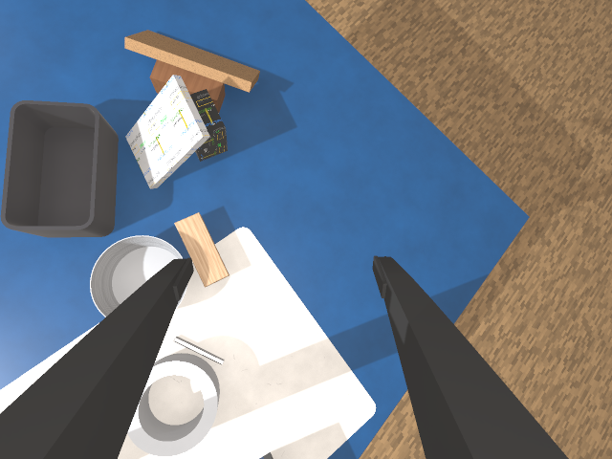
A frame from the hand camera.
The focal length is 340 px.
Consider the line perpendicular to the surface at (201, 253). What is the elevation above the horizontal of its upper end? 90 deg
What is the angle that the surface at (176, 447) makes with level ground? 0 deg
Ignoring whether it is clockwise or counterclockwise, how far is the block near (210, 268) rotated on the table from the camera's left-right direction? 63 deg
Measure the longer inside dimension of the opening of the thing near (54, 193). 5.9 inches
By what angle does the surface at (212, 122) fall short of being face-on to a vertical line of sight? 0 deg
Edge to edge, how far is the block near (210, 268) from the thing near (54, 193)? 3.3 inches
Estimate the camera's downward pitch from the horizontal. 76 deg
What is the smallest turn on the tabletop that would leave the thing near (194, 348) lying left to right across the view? 27 deg
